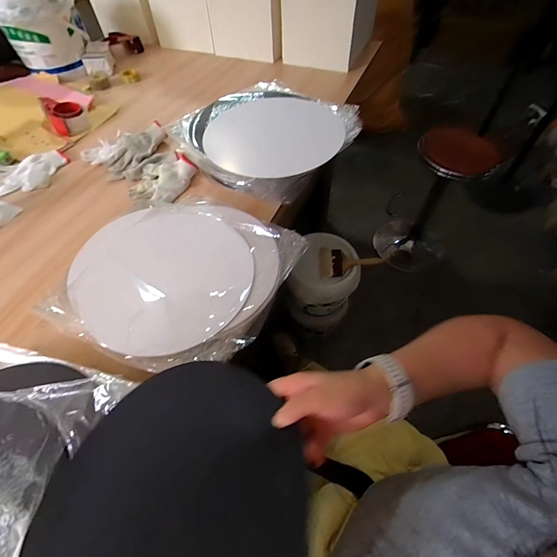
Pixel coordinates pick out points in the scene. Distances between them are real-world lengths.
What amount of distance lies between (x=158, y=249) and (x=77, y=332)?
19.7 centimetres

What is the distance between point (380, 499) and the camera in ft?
0.991

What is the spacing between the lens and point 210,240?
58.9 centimetres

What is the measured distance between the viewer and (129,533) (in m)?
0.422

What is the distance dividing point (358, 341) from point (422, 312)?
0.331m

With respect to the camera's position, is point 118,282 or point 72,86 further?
point 72,86

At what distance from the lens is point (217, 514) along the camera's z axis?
0.485m

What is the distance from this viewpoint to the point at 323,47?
1.125 meters

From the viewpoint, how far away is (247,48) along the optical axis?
1193 millimetres

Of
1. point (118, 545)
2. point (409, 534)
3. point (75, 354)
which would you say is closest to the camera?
point (409, 534)

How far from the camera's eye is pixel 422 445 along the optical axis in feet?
1.627

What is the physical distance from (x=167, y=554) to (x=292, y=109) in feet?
2.767

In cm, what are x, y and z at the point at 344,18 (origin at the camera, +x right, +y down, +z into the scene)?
(22.1, -87.4, 101.5)

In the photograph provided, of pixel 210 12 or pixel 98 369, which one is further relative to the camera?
pixel 210 12

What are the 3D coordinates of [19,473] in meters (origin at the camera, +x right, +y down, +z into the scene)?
(-0.301, 0.227, 0.351)

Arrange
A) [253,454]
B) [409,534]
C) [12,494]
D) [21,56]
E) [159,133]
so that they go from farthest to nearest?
[21,56], [159,133], [253,454], [12,494], [409,534]

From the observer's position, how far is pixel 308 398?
0.287 m

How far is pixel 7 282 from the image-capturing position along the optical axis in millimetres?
624

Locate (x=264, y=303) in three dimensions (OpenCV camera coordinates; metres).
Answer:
(-0.024, 0.043, 0.516)

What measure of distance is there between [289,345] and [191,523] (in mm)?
835

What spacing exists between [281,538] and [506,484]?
391 millimetres

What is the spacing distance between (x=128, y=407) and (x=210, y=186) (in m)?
0.496

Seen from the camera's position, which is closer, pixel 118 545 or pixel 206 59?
pixel 118 545
